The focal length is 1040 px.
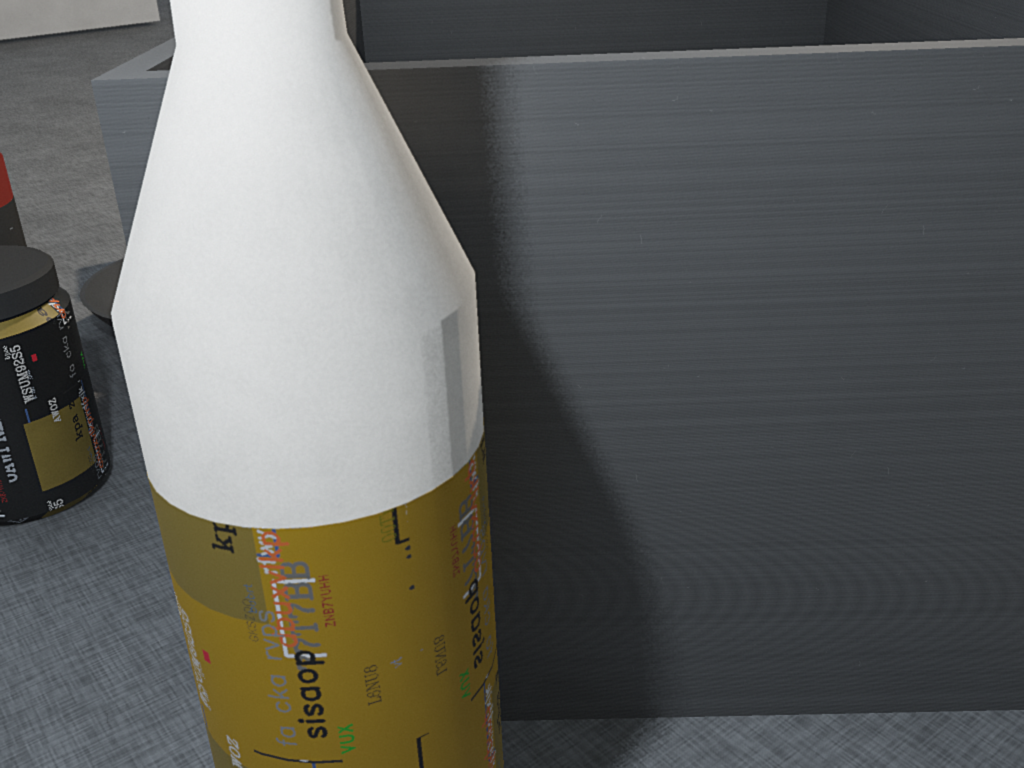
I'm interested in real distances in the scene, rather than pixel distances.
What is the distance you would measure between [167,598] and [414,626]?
238 millimetres

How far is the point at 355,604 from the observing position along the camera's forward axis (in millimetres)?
215

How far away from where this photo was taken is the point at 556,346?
11.59 inches

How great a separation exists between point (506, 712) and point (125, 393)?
1.125 feet

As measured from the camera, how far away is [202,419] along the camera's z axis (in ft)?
0.644

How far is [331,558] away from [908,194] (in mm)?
177

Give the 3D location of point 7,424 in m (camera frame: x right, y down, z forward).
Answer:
(-0.220, 0.018, 0.453)

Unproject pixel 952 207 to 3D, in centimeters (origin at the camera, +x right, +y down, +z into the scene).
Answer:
(11.7, -4.7, 27.5)

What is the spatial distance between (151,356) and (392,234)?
5.1cm

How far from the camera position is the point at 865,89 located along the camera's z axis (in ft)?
0.857

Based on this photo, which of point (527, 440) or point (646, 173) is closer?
point (646, 173)

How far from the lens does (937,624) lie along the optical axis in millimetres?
338

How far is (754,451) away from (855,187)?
8.3 cm

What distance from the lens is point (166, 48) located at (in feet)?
1.000

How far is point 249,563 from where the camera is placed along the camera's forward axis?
0.209m

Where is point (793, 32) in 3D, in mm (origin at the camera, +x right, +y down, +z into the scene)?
(170, -212, 627)

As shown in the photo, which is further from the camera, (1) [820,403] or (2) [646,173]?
(1) [820,403]

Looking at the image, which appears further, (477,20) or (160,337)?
(477,20)

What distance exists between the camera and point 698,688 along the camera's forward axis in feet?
1.153

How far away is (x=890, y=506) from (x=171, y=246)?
228 millimetres

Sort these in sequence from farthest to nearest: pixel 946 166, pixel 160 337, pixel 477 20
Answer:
1. pixel 477 20
2. pixel 946 166
3. pixel 160 337

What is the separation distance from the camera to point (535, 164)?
27.1cm

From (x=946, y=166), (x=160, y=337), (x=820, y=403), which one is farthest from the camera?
(x=820, y=403)
